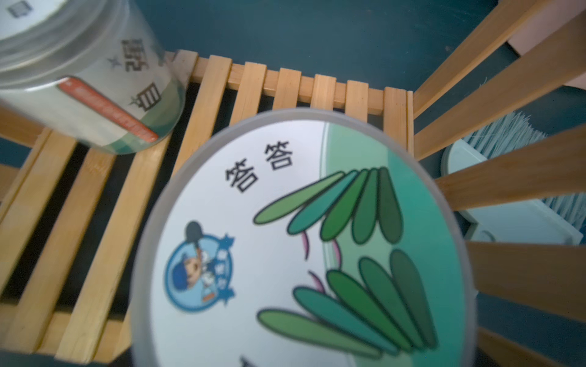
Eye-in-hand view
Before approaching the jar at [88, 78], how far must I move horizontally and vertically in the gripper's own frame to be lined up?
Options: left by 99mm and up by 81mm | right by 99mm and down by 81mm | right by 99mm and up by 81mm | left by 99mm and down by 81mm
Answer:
left by 99mm and up by 81mm
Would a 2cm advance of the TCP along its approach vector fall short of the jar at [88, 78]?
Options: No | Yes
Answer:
Yes
